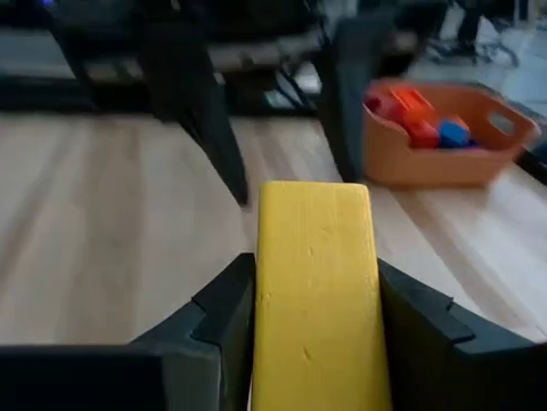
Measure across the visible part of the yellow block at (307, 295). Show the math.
Real size: about 2.9 cm
Endpoints: (256, 295), (380, 295)
Size in pixels = 380 - 256 = 124 px
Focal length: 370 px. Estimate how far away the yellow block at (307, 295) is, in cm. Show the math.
Depth = focal length * real size / size in pixels = 370 * 2.9 / 124 = 8.7 cm
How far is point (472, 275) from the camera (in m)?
0.325
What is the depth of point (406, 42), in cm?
20.3
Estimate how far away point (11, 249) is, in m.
0.289
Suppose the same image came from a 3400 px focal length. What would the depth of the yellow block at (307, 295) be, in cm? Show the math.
Depth = focal length * real size / size in pixels = 3400 * 2.9 / 124 = 79.5 cm
